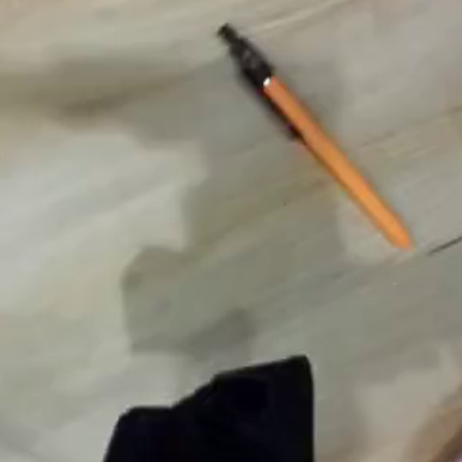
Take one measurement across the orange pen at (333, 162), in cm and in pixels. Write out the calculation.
True size ≈ 14.5 cm
Edge pixels: (220, 28), (405, 247)
Apparent size = √((405 − 220)² + (247 − 28)²) = 287 px
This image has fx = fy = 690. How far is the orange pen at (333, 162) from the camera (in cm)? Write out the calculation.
Depth = focal length × true size / apparent size = 690 × 14.5 / 287 = 34.9 cm
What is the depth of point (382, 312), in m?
0.385
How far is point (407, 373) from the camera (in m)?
0.394
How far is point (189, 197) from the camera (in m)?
0.354
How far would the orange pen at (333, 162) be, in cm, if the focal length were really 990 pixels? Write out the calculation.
Depth = focal length × true size / apparent size = 990 × 14.5 / 287 = 50.0 cm
